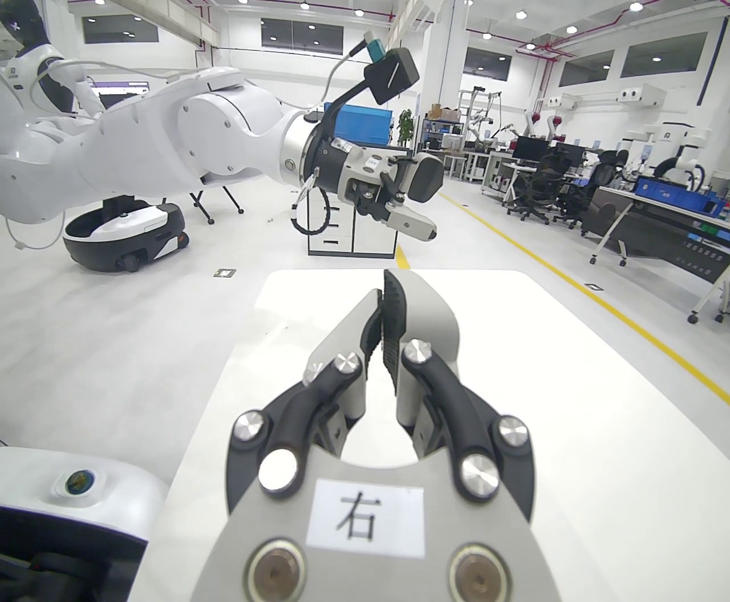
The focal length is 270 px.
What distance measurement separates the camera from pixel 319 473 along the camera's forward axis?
0.062 metres

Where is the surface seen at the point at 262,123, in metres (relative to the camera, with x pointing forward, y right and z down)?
(0.288, -0.112, -0.179)

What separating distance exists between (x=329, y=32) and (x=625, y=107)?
631.3 centimetres

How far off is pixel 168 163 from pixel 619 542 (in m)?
0.579

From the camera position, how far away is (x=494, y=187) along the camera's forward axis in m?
5.283

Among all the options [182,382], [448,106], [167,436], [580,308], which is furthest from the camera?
[448,106]

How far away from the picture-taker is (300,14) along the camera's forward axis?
524.9 centimetres

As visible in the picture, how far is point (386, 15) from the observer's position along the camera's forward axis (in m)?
5.484

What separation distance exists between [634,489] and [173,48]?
26.352 ft

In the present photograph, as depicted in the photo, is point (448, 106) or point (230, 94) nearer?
point (230, 94)

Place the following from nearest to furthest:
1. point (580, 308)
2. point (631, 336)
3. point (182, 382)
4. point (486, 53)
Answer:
point (182, 382) → point (631, 336) → point (580, 308) → point (486, 53)

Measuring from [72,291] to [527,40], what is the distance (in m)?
8.981

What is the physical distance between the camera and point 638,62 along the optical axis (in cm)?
464.3

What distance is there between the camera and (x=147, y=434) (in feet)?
2.917

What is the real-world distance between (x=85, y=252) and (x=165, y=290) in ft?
2.019

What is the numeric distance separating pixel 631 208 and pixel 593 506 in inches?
139.00

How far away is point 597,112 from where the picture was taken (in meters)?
5.472

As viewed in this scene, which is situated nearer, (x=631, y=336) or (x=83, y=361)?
(x=83, y=361)

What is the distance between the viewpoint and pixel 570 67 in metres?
5.920

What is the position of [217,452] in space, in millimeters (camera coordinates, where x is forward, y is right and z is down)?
(257, -147, 164)

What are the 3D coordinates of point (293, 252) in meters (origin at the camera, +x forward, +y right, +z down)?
(2.346, -0.614, -0.301)

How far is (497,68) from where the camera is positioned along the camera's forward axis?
19.857ft

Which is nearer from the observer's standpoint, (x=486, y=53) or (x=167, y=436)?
(x=167, y=436)
